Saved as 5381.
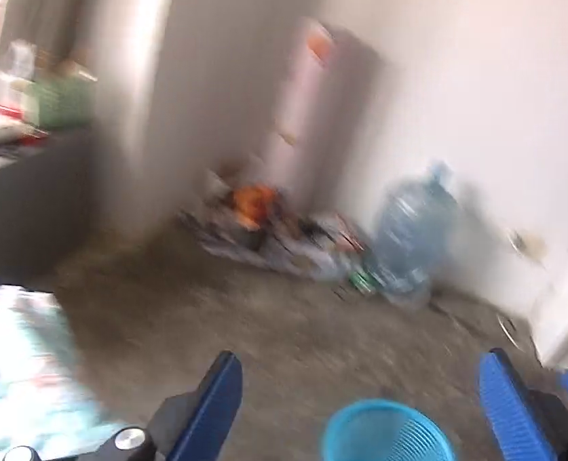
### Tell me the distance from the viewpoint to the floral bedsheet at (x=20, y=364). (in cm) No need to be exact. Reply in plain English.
34 cm or so.

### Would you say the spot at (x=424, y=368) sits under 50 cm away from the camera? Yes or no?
No.

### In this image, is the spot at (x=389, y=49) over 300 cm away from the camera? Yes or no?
No.

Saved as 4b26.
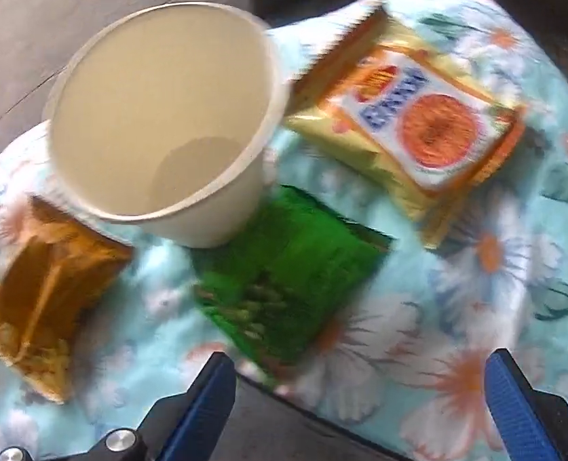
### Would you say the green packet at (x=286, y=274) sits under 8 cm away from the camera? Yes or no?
No.

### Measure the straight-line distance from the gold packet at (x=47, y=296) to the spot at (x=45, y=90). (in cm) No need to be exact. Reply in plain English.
Best guess: 90 cm.

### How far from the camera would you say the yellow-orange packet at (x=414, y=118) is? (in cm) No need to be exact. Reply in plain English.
Maybe 19 cm.

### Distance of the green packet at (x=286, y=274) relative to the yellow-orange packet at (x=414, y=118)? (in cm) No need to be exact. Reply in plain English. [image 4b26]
~9 cm

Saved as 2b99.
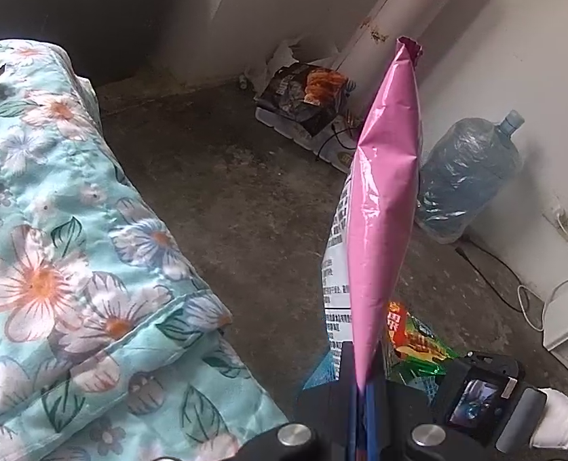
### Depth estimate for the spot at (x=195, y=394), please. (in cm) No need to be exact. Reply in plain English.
Depth: 20 cm.

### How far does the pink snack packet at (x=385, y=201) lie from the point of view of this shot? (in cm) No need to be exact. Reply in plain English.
Roughly 10 cm from the viewpoint.

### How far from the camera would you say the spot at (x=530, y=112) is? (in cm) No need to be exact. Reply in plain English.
Roughly 122 cm.

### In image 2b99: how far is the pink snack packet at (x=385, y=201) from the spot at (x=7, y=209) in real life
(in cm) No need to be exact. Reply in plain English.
It's about 22 cm.

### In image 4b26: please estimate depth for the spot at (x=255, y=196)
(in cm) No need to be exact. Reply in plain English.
Close to 17 cm.

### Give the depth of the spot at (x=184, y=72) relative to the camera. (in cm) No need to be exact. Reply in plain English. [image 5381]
Somewhere near 123 cm.

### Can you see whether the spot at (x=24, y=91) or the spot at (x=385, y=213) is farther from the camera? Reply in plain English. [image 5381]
the spot at (x=385, y=213)

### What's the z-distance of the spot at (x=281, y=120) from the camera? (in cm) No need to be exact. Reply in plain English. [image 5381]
I'd say 140 cm.

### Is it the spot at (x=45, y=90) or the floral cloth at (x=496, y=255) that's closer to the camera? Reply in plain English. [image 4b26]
The floral cloth at (x=496, y=255).

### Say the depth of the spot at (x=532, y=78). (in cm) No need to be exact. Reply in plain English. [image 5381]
Depth: 117 cm.

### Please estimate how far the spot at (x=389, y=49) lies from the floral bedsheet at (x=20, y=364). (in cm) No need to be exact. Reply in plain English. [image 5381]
It's about 142 cm.

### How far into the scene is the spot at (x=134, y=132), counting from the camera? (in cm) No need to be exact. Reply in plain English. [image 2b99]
Somewhere near 105 cm.

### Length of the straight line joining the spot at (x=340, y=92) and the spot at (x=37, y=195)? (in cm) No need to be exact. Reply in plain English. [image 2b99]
approx 113 cm

